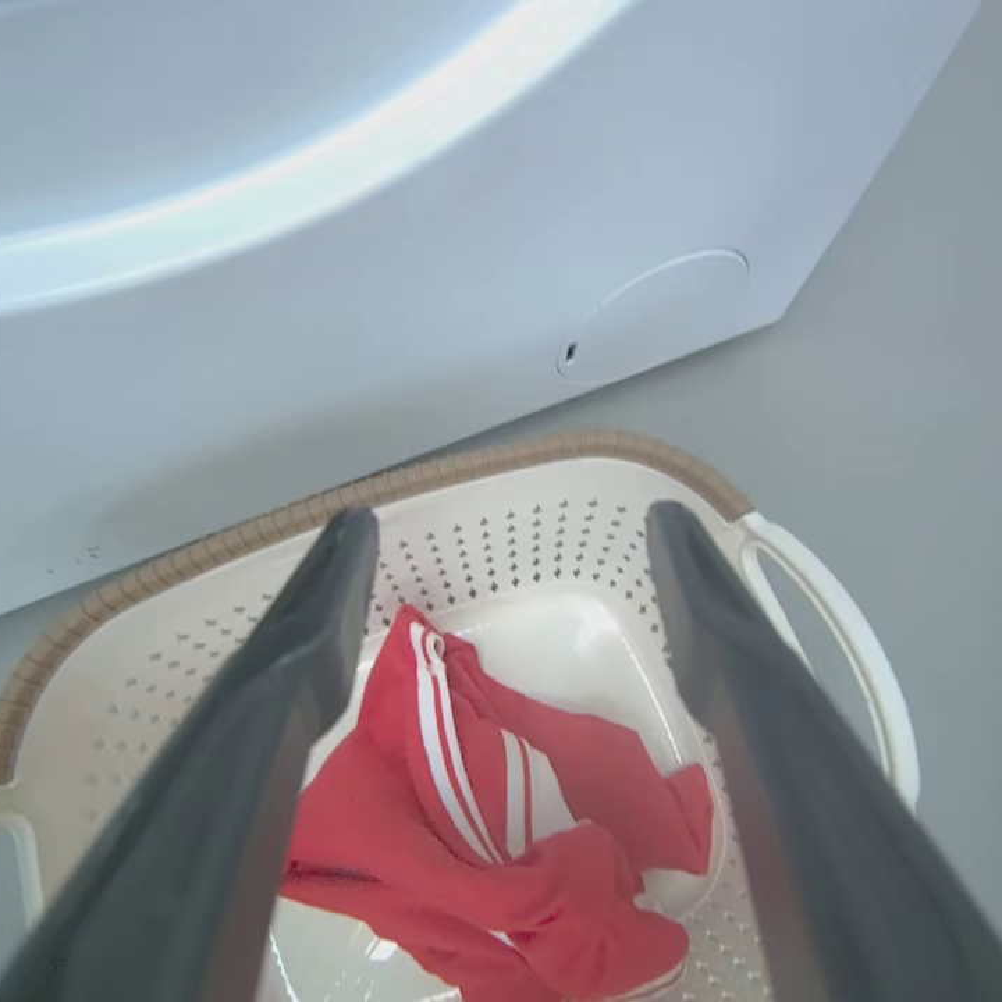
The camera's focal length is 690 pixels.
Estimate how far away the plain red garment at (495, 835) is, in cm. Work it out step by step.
Actual span: about 16.1 cm
Edges: (336, 748), (688, 941)
Span in the image = sqrt((688 - 336)^2 + (941 - 748)^2) = 401 px
Distance from the camera = focal length * actual span / span in the image = 690 * 16.1 / 401 = 27.7 cm
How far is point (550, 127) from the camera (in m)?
0.221
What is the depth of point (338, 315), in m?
0.266
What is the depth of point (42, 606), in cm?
40.2
